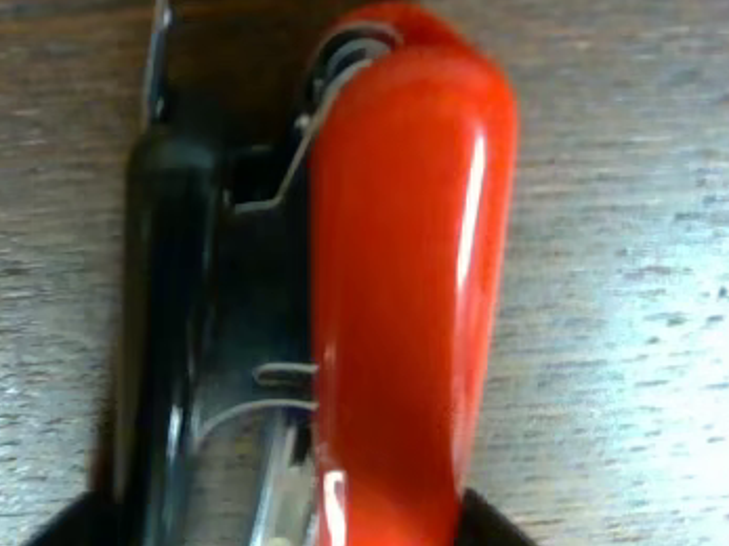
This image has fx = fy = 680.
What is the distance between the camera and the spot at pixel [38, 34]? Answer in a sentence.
That's 0.062 m.
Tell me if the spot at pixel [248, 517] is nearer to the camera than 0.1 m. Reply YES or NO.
YES
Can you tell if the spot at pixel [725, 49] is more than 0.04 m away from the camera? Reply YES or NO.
YES
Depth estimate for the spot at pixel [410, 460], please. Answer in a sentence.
I'd estimate 0.068 m.
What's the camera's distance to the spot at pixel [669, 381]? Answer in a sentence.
It's roughly 0.093 m from the lens.
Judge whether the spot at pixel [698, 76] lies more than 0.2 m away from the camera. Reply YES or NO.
NO
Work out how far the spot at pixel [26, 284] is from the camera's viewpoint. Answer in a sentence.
The depth is 0.075 m.
